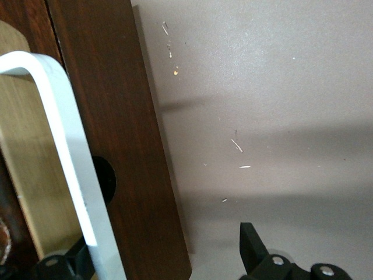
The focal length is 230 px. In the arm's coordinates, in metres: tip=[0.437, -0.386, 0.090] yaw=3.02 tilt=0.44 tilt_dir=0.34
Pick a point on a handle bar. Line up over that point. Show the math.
Handle bar: pixel (64, 158)
Where the gripper would land: (213, 175)
Gap right in the picture: about -0.029 m
Gap up in the picture: about 0.068 m
Picture right, in the arm's axes = (cos(yaw), sin(yaw)) = (cos(3.02), sin(3.02)) = (-0.993, 0.121)
Picture up, in the arm's axes = (-sin(yaw), cos(yaw)) = (-0.121, -0.993)
Move = gap right * picture right + gap up * picture up = -0.029 * (-0.993, 0.121) + 0.068 * (-0.121, -0.993) = (0.021, -0.071) m
Goal = tip + move = (0.437, -0.386) + (0.021, -0.071) = (0.458, -0.457) m
Length of the move = sqrt(0.021^2 + (-0.071)^2) = 0.074 m
Lined up to begin with (within 0.02 m)? 0.074 >= 0.02, so no
